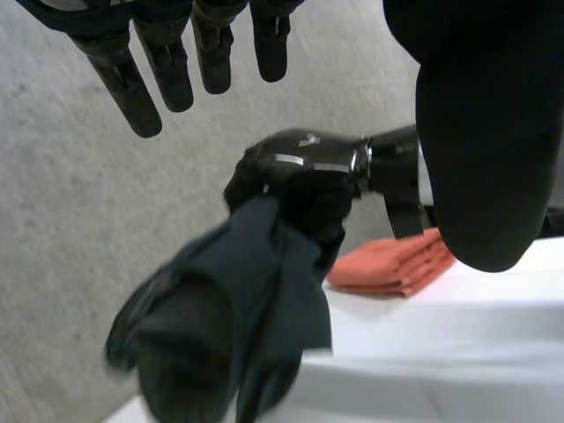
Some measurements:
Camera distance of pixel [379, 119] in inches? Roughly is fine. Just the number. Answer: 66
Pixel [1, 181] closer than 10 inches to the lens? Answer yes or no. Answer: No
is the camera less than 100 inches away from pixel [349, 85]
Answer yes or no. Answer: Yes
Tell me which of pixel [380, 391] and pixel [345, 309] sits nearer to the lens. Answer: pixel [380, 391]
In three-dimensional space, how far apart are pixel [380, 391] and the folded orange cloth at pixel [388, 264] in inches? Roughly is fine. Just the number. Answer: 9
